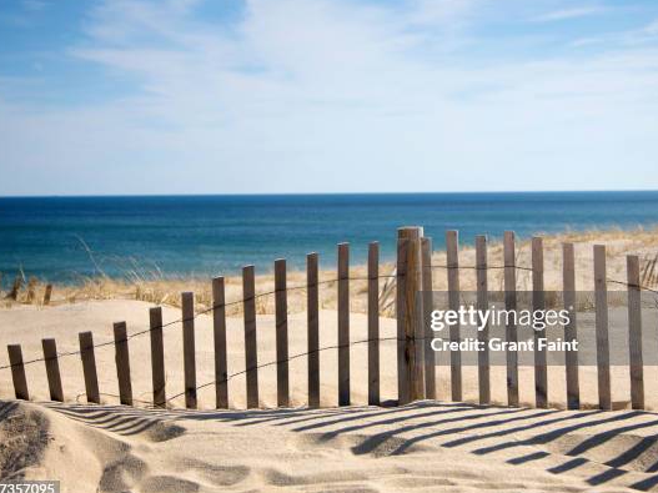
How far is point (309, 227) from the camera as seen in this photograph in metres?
64.4

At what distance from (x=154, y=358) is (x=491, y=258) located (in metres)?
11.7

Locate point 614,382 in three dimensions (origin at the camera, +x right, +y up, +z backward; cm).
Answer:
(240, -114, -576)

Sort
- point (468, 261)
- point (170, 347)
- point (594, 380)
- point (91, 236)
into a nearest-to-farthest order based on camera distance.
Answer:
1. point (594, 380)
2. point (170, 347)
3. point (468, 261)
4. point (91, 236)

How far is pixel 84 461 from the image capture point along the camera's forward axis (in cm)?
390

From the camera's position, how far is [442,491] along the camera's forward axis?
10.9 ft

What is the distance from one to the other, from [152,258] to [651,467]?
107 ft

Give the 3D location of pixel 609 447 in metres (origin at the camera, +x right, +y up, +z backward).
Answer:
(1.59, -1.14, -3.90)

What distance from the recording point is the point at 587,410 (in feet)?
15.5

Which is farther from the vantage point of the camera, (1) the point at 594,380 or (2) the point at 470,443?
(1) the point at 594,380

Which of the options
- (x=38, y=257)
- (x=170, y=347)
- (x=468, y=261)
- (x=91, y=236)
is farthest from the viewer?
(x=91, y=236)

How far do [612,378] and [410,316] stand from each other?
2.25 meters

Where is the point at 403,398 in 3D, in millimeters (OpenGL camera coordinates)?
(520, -1056, -4800)

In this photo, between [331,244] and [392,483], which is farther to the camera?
[331,244]

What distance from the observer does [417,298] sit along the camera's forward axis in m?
4.74

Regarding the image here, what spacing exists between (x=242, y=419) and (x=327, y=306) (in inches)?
247

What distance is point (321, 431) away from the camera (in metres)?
4.13

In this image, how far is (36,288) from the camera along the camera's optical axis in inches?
464

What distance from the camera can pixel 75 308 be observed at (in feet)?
27.3

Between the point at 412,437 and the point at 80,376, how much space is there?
11.6 feet

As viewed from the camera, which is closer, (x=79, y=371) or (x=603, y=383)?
(x=603, y=383)

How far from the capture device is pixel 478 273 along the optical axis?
468 centimetres

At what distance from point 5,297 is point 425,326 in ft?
30.4
